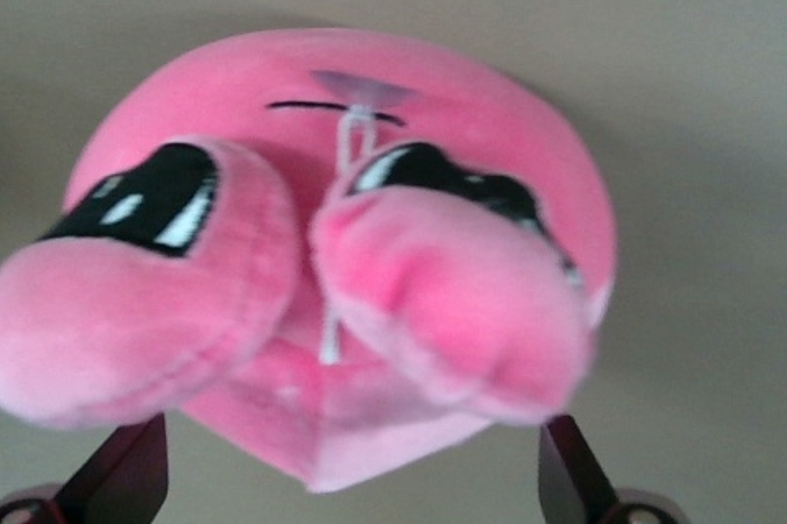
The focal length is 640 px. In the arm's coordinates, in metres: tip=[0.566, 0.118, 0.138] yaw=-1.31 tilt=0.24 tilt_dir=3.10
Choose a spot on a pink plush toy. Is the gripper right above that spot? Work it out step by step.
Pink plush toy: pixel (329, 243)
Where the gripper would land: (360, 428)
Gap right in the image ≈ -0.001 m
Gap up in the image ≈ 0.063 m
Image right, in the arm's axes = (cos(yaw), sin(yaw)) = (cos(-1.31), sin(-1.31)) = (0.258, -0.966)
Image up, in the arm's axes = (-sin(yaw), cos(yaw)) = (0.966, 0.258)
Move = gap right × image right + gap up × image up = -0.001 × (0.258, -0.966) + 0.063 × (0.966, 0.258) = (0.061, 0.017) m
Target = tip + move = (0.566, 0.118) + (0.061, 0.017) = (0.627, 0.135) m
Distance to move = √(0.061² + 0.017²) = 0.063 m
Lined up (within 0.02 m)? 0.063 ≥ 0.02, so no
